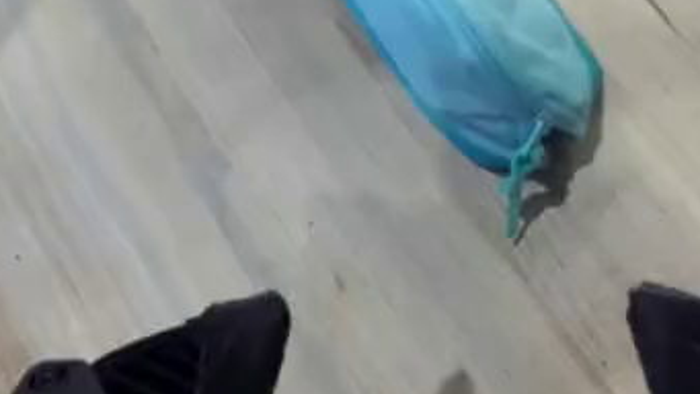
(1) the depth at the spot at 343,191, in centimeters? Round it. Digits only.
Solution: 40
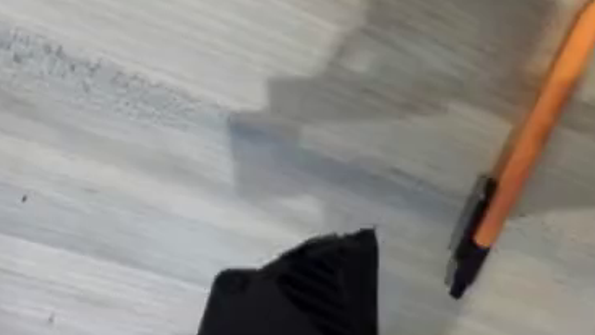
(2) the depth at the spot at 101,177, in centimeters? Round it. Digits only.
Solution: 25
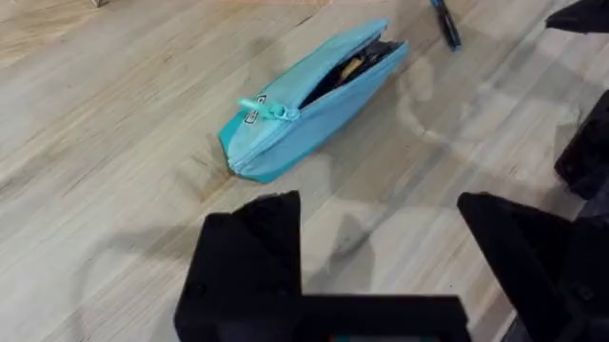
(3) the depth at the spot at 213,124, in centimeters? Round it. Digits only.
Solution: 38
